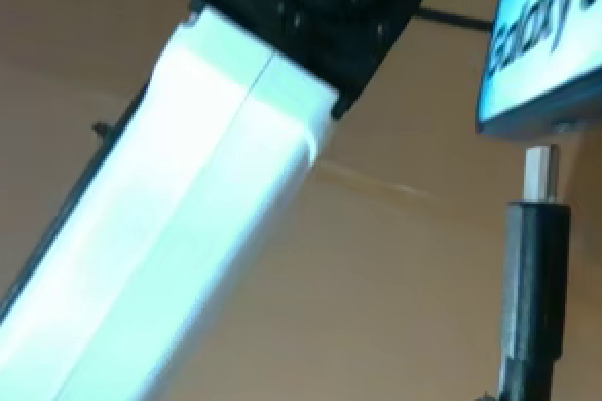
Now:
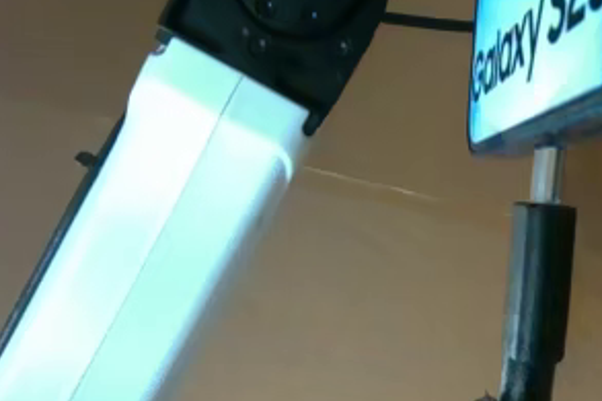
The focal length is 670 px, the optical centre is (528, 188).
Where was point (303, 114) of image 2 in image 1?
[332, 96]
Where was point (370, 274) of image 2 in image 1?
[365, 271]
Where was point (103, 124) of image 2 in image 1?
[110, 101]
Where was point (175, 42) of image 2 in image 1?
[208, 13]
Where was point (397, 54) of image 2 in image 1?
[407, 51]
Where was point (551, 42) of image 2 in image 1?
moved
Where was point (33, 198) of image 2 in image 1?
[28, 172]
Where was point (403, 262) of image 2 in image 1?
[399, 261]
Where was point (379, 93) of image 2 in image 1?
[386, 89]
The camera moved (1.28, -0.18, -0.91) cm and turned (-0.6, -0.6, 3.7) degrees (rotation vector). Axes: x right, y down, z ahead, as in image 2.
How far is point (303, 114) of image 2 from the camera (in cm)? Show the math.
In image 1: (332, 96)
Lens distortion: small
Corrected for the turn = (332, 96) rotated by (0.6, 0.6, -3.7) degrees = (334, 102)
Shift in x = 334 − 303 = 31 px
Pixels from centre = 334 − 528 = -194 px
Depth = (focal length × move right − pixels from centre × move ahead) ÷ shift = (670 × 1.28 − (-194) × (-0.91)) ÷ 31 = (857.6 − 176.54) ÷ 31 = 681.06 ÷ 31 = 22.0 cm
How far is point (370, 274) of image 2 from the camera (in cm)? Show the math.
In image 1: (365, 271)
Lens distortion: small
Corrected for the turn = (365, 271) rotated by (0.6, 0.6, -3.7) degrees = (378, 274)
Shift in x = 378 − 370 = 8 px, too small to triangulate
Depth by eye ≈ 88.9 cm
